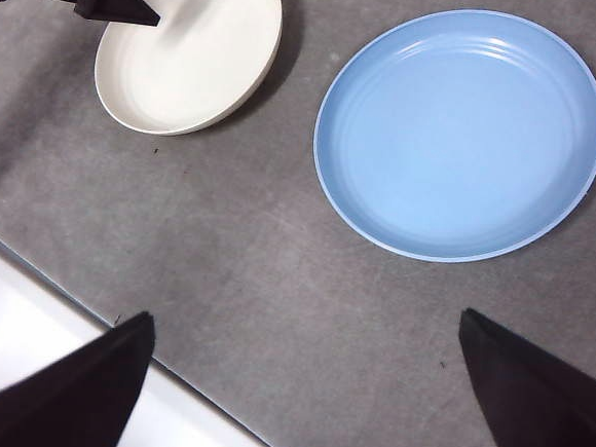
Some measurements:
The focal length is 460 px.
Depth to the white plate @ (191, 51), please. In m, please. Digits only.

0.460

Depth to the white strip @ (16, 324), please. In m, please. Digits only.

0.432

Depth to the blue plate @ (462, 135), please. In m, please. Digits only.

0.350

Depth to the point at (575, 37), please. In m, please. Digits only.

0.348

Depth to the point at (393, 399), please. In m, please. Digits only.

0.316

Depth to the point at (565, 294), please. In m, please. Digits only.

0.300

